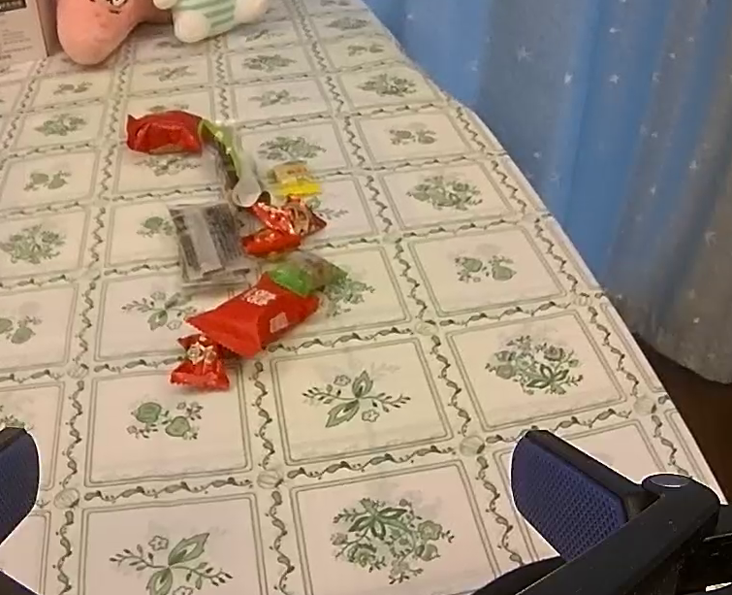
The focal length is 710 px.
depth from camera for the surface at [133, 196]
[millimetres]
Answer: I'd say 522 millimetres.
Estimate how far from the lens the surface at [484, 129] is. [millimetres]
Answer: Approximately 601 millimetres.
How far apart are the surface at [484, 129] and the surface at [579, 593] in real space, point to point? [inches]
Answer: Estimated: 22.3 inches.
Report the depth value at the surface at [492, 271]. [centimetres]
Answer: Estimated at 46.1 centimetres.
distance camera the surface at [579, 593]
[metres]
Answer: Its depth is about 0.068 metres.
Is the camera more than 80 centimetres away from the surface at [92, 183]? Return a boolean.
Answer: false
